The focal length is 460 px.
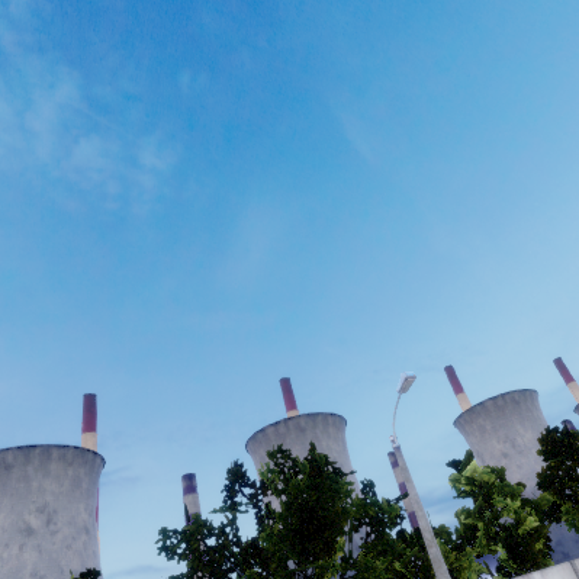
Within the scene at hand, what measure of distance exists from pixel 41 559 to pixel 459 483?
262 ft

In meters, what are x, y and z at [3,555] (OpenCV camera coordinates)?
(-45.40, 43.23, 72.02)

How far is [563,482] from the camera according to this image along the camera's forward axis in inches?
852

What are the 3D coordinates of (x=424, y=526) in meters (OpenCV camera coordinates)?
(4.39, 7.79, 14.01)

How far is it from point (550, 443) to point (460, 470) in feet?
29.8

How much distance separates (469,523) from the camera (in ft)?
60.6

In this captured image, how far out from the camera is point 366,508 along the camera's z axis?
56.8ft

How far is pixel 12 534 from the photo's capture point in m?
74.3

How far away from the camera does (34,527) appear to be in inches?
2985

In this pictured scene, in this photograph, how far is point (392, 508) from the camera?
1680cm

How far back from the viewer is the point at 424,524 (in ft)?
46.0

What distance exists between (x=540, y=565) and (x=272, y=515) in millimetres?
10703

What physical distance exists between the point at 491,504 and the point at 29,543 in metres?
82.2

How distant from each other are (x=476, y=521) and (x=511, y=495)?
193 cm

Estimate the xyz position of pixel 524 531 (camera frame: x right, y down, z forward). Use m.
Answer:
(9.33, 9.76, 16.92)

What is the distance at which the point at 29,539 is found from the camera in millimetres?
74351

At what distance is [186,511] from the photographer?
18701 mm
